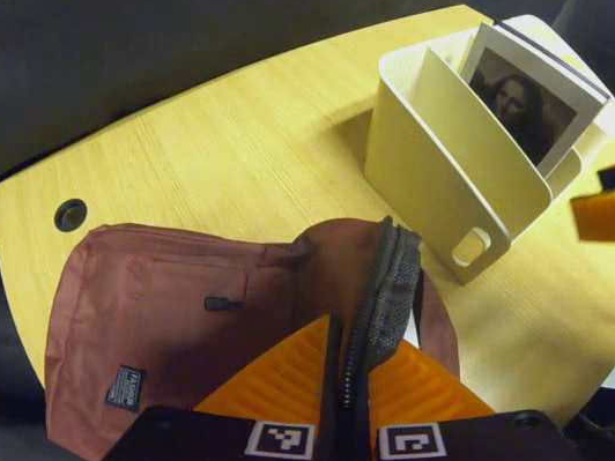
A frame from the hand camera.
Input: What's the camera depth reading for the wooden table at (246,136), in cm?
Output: 50.8 cm.
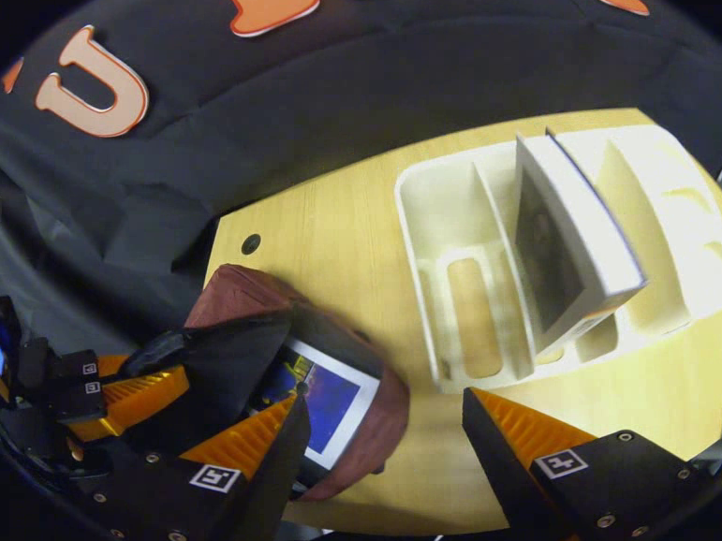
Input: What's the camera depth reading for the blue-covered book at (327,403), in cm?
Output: 34.6 cm.
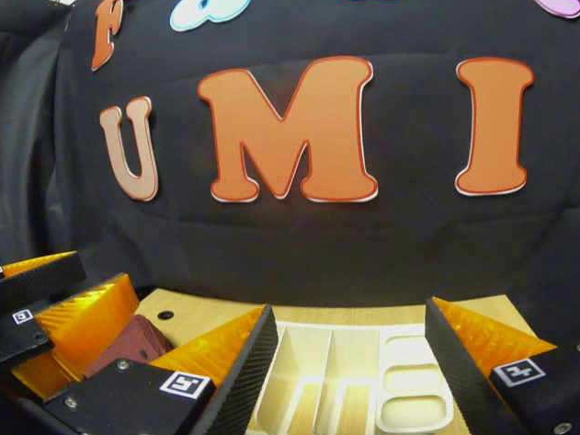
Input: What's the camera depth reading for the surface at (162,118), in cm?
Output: 58.3 cm.
